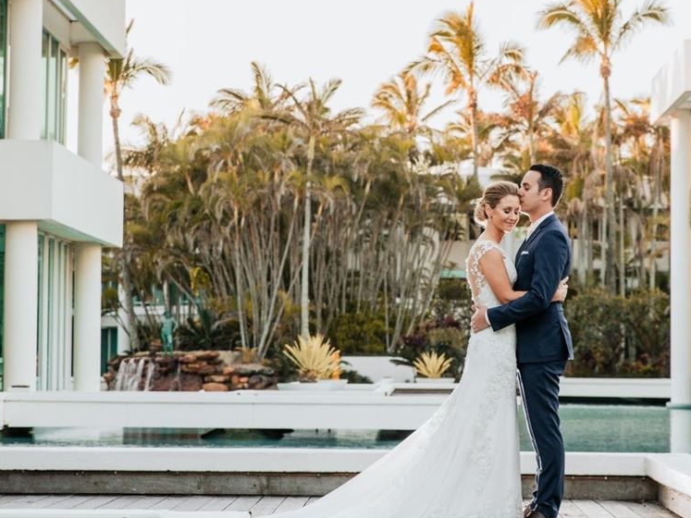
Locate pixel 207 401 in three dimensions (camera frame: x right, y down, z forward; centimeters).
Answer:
(-161, 167, 1617)

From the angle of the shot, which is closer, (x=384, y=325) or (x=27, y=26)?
(x=27, y=26)

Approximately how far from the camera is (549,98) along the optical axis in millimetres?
42696

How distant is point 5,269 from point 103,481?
1074 cm

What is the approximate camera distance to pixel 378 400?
52.1ft

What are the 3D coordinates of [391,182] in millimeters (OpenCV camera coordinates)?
(1215, -2006, 36032)

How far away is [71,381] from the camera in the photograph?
73.0 feet

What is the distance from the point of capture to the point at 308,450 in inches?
310

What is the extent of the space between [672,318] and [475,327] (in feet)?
70.5

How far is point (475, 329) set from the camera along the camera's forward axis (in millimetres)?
6741

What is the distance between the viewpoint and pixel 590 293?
34139 millimetres

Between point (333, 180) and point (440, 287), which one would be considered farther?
point (440, 287)

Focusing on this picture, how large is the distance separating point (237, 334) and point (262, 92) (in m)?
6.88

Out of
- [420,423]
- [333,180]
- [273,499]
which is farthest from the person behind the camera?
[333,180]

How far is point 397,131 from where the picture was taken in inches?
1470

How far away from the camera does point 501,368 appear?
6645mm

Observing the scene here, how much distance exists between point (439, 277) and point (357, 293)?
2966 millimetres

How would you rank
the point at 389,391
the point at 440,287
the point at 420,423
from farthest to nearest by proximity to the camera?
the point at 440,287, the point at 389,391, the point at 420,423

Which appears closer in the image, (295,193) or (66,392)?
(66,392)

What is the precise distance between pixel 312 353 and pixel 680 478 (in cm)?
1764

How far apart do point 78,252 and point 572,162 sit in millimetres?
23090

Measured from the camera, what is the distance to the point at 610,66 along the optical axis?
35.3 m

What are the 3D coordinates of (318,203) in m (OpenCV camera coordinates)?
(-0.69, -1.43, 35.14)
